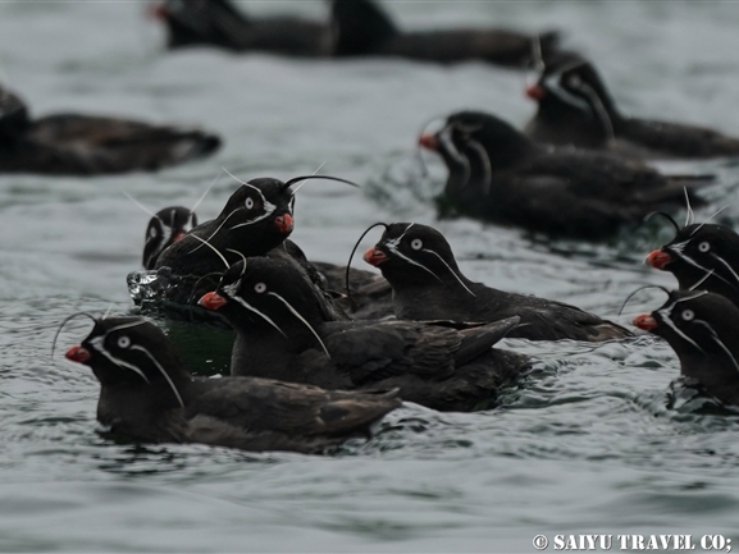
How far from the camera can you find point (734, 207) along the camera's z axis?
15.2 meters

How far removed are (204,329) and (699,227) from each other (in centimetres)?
331

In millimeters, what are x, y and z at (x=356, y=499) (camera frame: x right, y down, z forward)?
(-62, 1070, 8351)

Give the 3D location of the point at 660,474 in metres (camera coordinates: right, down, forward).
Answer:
(1.43, 0.97, 8.55)

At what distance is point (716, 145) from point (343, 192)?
3.71 metres

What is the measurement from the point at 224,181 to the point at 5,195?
2.28 meters

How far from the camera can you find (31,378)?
1030 centimetres

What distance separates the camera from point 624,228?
48.7ft

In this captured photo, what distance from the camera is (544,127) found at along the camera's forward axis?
17.5 m

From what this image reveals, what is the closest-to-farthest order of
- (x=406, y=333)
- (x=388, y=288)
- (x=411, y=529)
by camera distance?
1. (x=411, y=529)
2. (x=406, y=333)
3. (x=388, y=288)

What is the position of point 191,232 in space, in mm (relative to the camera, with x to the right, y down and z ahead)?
(-1185, -298, 11576)

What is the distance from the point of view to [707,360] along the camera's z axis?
9.61 meters

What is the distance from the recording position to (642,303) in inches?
500

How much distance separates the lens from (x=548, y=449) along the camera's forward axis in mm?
8924

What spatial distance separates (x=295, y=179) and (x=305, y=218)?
17.3 ft

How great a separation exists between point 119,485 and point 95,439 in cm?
68

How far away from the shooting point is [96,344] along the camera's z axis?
29.9ft

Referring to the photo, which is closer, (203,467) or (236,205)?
(203,467)

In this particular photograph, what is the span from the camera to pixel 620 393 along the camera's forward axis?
9.71 m

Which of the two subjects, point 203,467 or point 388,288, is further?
point 388,288

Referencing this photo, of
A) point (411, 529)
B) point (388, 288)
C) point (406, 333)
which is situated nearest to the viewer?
point (411, 529)

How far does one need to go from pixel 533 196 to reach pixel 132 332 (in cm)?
665
